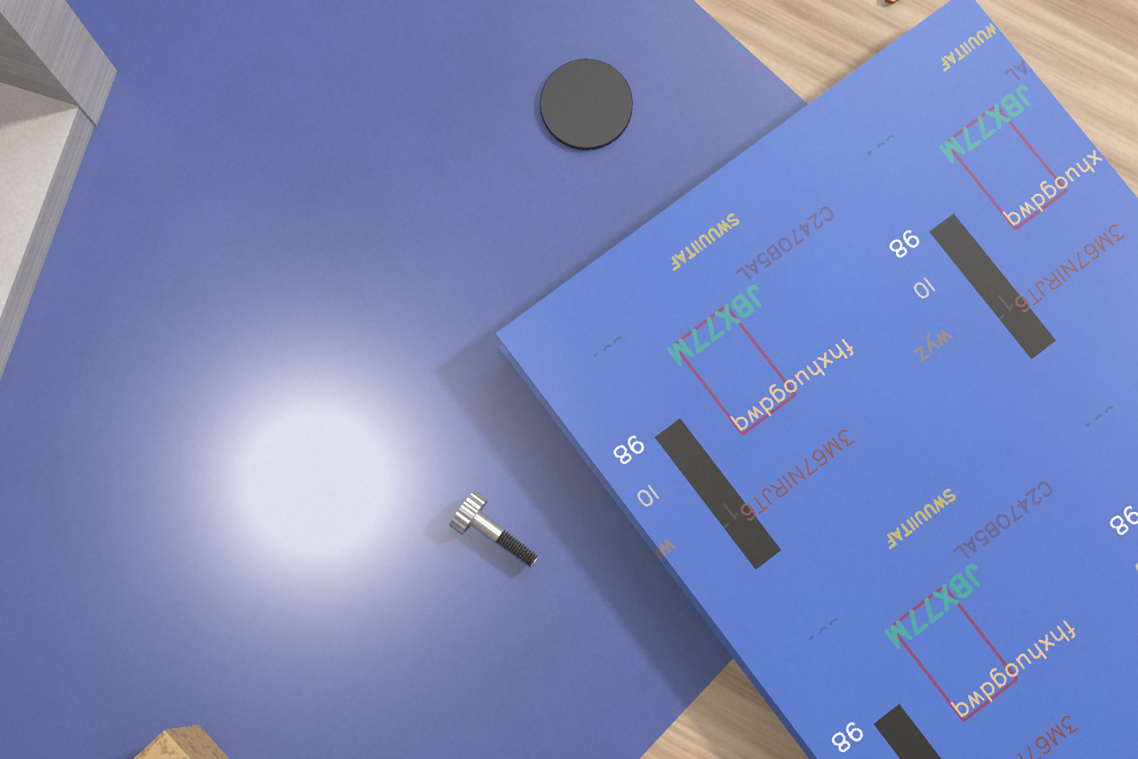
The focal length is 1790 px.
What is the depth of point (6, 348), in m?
0.397
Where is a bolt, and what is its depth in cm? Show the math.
Position in the image: (490, 528)
Endpoints: (460, 506), (534, 562)
Span in the image = sqrt((534 - 460)^2 + (562 - 506)^2) = 93 px
Real span ≈ 2.0 cm
Depth = focal length * real span / span in the image = 1790 * 2.0 / 93 = 38.5 cm
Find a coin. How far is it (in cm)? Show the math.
Position in the image: (586, 104)
Endpoints: (540, 104), (632, 104)
Span in the image = 632 - 540 = 92 px
Real span ≈ 2.1 cm
Depth = focal length * real span / span in the image = 1790 * 2.1 / 92 = 40.9 cm
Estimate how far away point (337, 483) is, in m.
0.396
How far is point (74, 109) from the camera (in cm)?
39.5
